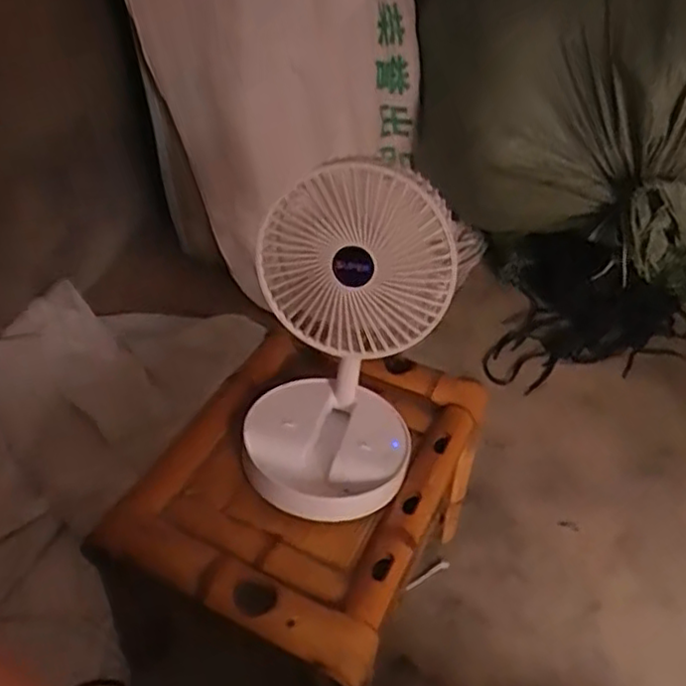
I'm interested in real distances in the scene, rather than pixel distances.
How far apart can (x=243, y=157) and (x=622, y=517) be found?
790 mm

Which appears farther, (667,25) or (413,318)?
(667,25)

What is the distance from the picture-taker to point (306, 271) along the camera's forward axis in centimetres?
57.5

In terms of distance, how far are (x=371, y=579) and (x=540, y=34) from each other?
0.849 metres

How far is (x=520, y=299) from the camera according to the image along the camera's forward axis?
1363 mm

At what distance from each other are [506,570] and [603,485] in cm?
21.4

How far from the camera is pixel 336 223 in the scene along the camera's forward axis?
21.92 inches

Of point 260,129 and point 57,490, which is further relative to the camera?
point 260,129

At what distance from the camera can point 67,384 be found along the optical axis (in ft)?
3.316

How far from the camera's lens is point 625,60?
967 mm

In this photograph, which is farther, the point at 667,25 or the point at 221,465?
the point at 667,25

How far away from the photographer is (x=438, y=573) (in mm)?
886

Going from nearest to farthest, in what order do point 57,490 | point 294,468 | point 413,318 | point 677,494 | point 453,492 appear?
point 413,318 < point 294,468 < point 453,492 < point 57,490 < point 677,494

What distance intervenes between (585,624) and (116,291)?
95.4 cm

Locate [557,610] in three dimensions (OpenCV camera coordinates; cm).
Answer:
(26.7, 33.3, 87.0)

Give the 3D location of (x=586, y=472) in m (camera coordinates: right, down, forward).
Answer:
(0.357, 0.190, 1.025)

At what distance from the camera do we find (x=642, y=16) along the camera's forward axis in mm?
961

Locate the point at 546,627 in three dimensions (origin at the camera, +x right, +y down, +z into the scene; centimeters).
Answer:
(24.7, 34.6, 84.8)

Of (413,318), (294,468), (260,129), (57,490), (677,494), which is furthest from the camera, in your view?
(260,129)

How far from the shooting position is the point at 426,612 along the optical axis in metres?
0.844

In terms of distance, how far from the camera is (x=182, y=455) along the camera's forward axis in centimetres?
67.2

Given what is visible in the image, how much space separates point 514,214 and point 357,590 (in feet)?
2.378

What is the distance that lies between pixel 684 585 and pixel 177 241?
0.992 metres
